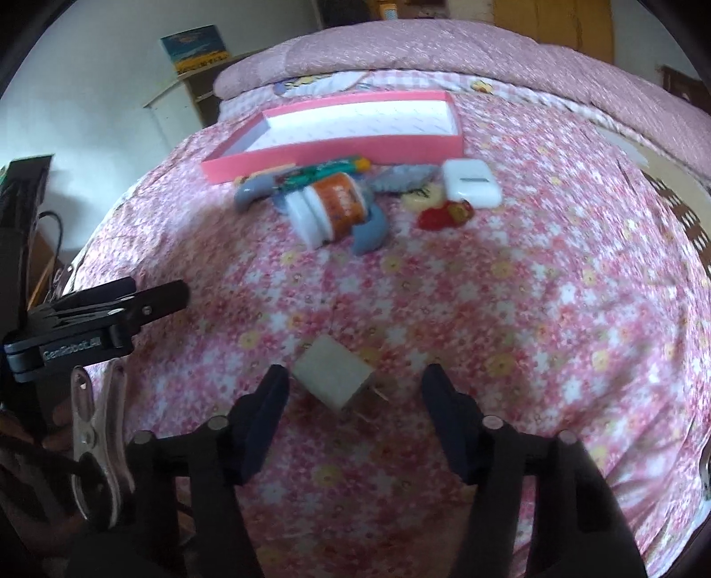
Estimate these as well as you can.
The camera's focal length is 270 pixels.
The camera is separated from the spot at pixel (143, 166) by 103.4 centimeters.
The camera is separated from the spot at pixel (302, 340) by 14.3 centimeters.
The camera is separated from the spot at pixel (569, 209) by 16.8 centimeters.
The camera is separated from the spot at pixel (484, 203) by 17.2 centimeters.
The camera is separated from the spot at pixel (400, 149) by 20.8 centimeters.
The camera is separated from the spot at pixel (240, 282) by 17.5 centimeters.
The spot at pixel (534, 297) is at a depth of 13.4 centimeters.
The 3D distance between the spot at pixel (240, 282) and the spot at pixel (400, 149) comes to 16.8 centimeters.
